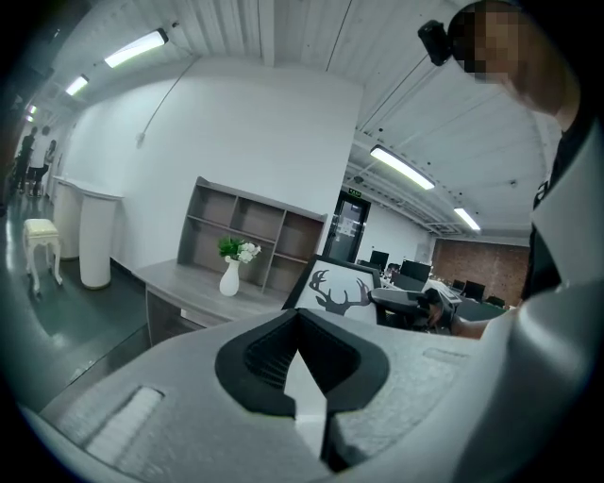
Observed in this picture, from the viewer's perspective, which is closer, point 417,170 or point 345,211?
point 417,170

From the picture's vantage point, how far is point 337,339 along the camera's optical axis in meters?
0.067

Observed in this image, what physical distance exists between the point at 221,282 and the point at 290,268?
1.558 ft

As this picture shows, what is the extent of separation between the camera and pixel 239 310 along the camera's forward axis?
1.988 ft

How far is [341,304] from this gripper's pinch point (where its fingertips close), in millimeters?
120

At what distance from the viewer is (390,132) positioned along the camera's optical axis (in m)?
1.540

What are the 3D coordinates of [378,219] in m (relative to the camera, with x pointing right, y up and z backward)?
(2.239, 0.581, -3.726)

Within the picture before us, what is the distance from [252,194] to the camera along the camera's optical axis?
89.7 centimetres

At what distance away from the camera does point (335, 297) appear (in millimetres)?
216

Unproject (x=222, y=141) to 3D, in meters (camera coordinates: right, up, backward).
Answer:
(-0.605, 0.765, -0.903)

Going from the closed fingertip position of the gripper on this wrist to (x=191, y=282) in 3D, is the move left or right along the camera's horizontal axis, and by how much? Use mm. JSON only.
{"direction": "left", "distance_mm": 612}

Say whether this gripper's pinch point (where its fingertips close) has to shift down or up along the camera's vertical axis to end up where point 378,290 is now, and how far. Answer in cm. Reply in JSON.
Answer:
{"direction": "down", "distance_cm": 2.9}

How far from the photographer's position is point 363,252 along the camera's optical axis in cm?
371.9

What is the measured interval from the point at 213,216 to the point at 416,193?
3.888 metres

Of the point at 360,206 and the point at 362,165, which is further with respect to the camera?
the point at 360,206

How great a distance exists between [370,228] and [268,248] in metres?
3.511

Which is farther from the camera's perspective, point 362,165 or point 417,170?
point 362,165

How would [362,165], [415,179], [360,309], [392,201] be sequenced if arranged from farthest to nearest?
[392,201]
[362,165]
[415,179]
[360,309]

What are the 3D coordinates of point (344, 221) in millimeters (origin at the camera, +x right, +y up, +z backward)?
(1220, 504, -3752)

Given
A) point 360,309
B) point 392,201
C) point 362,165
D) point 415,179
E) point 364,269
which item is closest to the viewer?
point 360,309

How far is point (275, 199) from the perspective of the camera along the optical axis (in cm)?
97.3

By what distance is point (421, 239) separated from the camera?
154.96 inches

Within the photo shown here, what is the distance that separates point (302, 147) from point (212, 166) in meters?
0.694

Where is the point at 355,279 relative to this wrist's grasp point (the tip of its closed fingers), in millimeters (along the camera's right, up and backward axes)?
(94, -21, -139)

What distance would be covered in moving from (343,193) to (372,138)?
1.945 m

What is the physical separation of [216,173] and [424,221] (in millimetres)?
5314

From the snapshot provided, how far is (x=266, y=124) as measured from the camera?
0.936 meters
